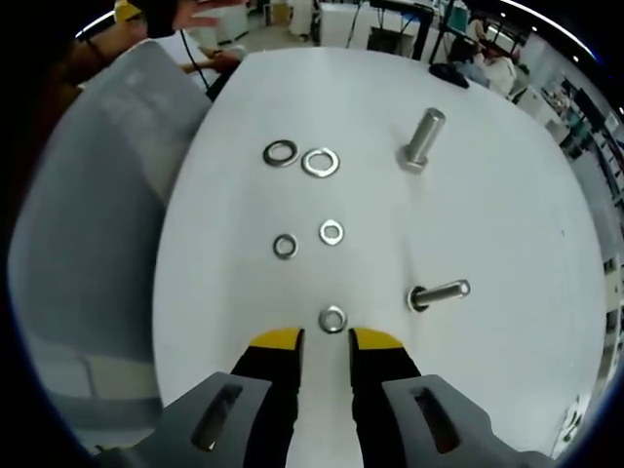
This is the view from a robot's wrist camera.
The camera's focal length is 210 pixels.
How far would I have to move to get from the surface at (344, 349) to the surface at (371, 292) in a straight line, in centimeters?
It's about 4.4 centimeters.
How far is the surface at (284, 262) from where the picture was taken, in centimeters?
About 14.4 centimeters.
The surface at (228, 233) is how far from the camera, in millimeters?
151 millimeters from the camera.
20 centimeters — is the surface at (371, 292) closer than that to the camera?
yep
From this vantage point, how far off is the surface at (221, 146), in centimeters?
Close to 18.8 centimeters.
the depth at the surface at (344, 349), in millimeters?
Roughly 123 millimeters.
